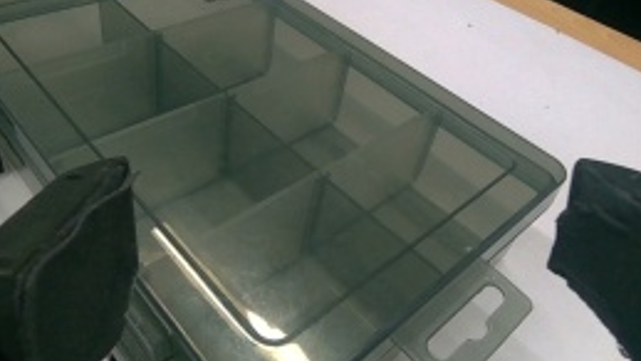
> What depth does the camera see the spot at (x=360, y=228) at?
Looks like 15.4 centimetres.
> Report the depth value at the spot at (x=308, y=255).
19.2 centimetres.
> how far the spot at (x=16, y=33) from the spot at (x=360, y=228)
15.0 centimetres or so.
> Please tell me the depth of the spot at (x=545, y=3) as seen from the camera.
45.2 centimetres, roughly.
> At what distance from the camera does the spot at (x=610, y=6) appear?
The camera is 147.5 centimetres from the spot at (x=610, y=6).
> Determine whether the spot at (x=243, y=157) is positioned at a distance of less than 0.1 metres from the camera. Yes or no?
no
